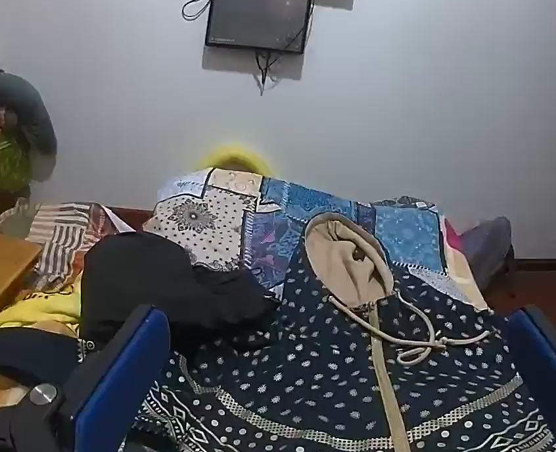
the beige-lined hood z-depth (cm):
65.5
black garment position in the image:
<179, 290>
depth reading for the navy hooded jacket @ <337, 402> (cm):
41.6
